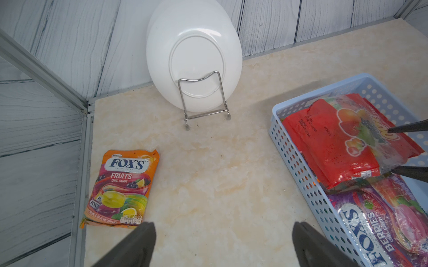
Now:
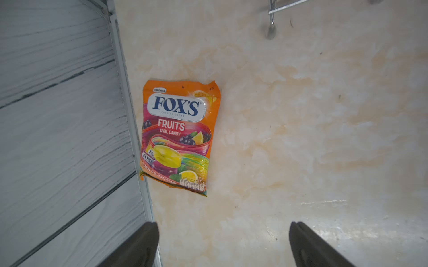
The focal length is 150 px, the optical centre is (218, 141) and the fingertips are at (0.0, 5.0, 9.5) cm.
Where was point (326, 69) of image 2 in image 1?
[214, 143]
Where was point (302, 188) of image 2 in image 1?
[209, 209]
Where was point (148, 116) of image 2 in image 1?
[103, 172]
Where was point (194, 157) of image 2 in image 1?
[136, 197]
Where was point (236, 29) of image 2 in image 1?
[171, 125]
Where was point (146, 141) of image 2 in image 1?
[97, 190]
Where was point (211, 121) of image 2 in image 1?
[151, 172]
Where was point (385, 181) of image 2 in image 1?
[248, 196]
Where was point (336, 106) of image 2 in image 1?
[220, 160]
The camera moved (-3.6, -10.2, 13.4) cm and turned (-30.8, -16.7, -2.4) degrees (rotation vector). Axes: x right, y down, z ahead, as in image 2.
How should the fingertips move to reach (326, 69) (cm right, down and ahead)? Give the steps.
In image 1: (214, 143)
Lens distortion: small
With the camera's turn undone = (214, 143) rotated by (30.8, 16.7, 2.4) degrees = (265, 53)
Parallax in x = 265 - 326 = -61 px
Pixels from centre = 265 - 218 = 47 px
Depth = (focal length * move right - pixels from centre * move ahead) / parallax = (150 * (-3.6) - 47 * 13.4) / (-61) = (-540 - 629.8) / (-61) = -1169.8 / (-61) = 19.2 cm
Right of the camera: about 13.8 cm
Down from the camera: about -8.7 cm
Offset = (right, down, depth) - fingertips = (13.8, -8.7, 19.2) - (0.0, 5.0, 9.5) = (13.8, -13.7, 9.7) cm
Between the fingers? no
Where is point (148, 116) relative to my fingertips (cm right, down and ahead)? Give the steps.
In image 1: (103, 172)
Lens distortion: small, but non-square pixels can throw off triangulation
Estimated depth: about 23.5 cm
Right of the camera: about -11.1 cm
Down from the camera: about -3.6 cm
Offset = (right, down, depth) - fingertips = (-11.1, -3.6, 23.5) - (0.0, 5.0, 9.5) = (-11.1, -8.6, 14.0) cm
Between the fingers? no
